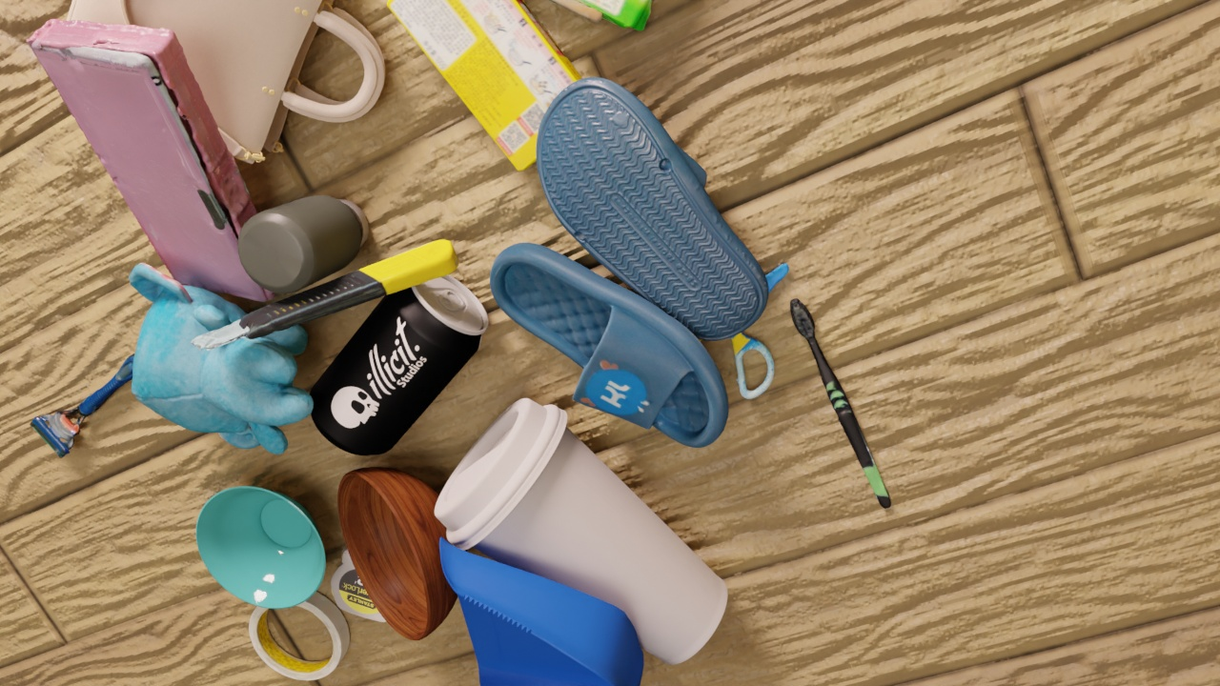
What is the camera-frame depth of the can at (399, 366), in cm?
68.4
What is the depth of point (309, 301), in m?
0.614
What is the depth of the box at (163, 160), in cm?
62.8
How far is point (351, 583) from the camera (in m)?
0.790
